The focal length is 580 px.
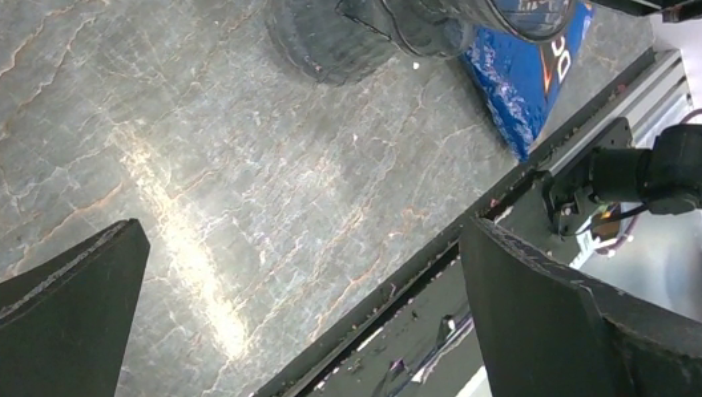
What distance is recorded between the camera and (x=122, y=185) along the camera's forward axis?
1.173 feet

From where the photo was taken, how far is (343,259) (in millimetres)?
477

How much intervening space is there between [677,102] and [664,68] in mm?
66

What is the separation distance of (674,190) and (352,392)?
38.5 centimetres

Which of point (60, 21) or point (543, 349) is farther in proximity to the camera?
point (60, 21)

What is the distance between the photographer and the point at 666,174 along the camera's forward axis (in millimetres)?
605

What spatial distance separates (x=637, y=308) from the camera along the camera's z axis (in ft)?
0.305

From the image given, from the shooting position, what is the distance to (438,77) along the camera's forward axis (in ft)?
1.770

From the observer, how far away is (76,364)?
103 millimetres

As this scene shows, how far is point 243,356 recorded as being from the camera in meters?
0.421

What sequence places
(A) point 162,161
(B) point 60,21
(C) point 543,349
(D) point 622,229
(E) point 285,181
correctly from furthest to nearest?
(D) point 622,229 → (E) point 285,181 → (A) point 162,161 → (B) point 60,21 → (C) point 543,349

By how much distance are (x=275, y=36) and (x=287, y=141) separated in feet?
0.263

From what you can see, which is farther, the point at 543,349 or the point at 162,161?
the point at 162,161

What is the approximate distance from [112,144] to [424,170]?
284 millimetres

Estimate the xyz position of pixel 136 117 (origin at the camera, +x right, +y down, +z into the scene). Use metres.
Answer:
(-0.140, -0.052, 0.360)

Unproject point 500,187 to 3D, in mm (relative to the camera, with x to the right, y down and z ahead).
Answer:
(154, -12, 614)

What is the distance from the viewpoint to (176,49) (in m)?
0.374

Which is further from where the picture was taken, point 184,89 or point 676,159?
point 676,159

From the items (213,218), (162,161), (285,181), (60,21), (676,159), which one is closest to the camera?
(60,21)

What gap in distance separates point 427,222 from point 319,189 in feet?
0.419

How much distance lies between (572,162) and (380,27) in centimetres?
40.8

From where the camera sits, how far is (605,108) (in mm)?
747

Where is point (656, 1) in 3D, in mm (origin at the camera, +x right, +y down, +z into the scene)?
(185, -120, 354)
